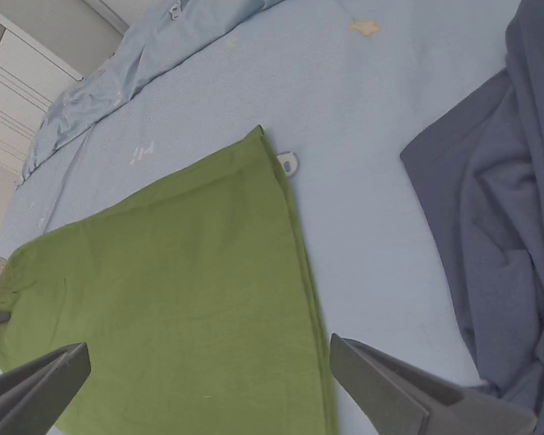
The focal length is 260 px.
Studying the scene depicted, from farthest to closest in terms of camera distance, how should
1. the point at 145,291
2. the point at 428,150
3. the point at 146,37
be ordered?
the point at 146,37 > the point at 145,291 > the point at 428,150

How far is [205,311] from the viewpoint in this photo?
7.29 inches

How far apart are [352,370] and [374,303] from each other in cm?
7.8

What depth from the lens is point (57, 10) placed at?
0.807 metres

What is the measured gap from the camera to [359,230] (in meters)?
0.175

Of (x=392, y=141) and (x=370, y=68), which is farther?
(x=370, y=68)

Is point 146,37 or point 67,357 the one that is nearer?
point 67,357

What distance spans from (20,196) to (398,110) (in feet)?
4.141

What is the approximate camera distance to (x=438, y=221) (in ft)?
0.506

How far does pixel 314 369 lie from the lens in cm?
14.2

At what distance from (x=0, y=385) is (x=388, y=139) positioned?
9.65 inches

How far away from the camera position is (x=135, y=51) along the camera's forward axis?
1.601 ft

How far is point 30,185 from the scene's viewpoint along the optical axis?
72.7 centimetres

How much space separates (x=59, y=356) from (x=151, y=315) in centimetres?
14.5

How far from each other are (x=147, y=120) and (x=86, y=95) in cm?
36.4

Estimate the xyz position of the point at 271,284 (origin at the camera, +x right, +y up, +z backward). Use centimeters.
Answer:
(0.1, -4.6, -17.8)

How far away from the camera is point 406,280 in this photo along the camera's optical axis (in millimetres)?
151

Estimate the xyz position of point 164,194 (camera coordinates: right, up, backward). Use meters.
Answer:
(-0.113, 0.025, -0.260)

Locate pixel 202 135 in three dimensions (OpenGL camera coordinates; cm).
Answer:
(-8.0, 9.9, -29.7)

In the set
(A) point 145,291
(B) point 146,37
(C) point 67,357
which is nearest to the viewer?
(C) point 67,357

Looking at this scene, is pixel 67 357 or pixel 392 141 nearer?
pixel 67 357

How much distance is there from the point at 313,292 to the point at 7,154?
2517mm

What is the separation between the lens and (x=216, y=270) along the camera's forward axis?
0.198 metres
